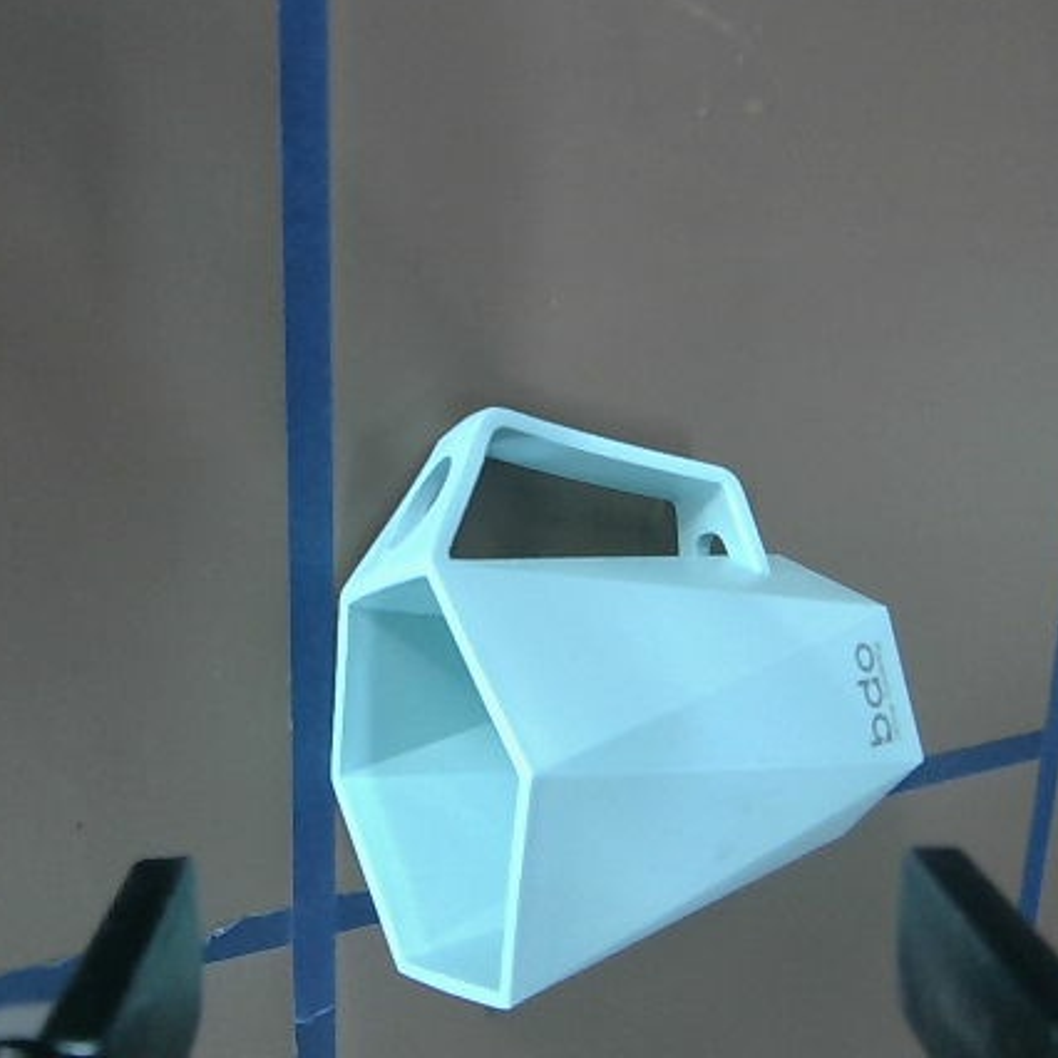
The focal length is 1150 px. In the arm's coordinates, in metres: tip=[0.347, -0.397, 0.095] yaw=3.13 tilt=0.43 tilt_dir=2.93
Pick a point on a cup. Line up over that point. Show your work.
Cup: pixel (619, 738)
Spot straight below the gripper: (320, 653)
Offset right in the picture ≈ 0.031 m
Offset up in the picture ≈ 0.002 m
Picture right, in the arm's axes = (cos(yaw), sin(yaw)) = (cos(3.13), sin(3.13)) = (-1.000, 0.012)
Picture up, in the arm's axes = (-sin(yaw), cos(yaw)) = (-0.012, -1.000)
Move = offset right × picture right + offset up × picture up = 0.031 × (-1.000, 0.012) + 0.002 × (-0.012, -1.000) = (-0.031, -0.002) m
New position = tip + move = (0.347, -0.397) + (-0.031, -0.002) = (0.316, -0.399) m
Distance to move = √((-0.031)² + (-0.002)²) = 0.031 m
Lined up before the move (within 0.02 m)? 0.031 ≥ 0.02, so no
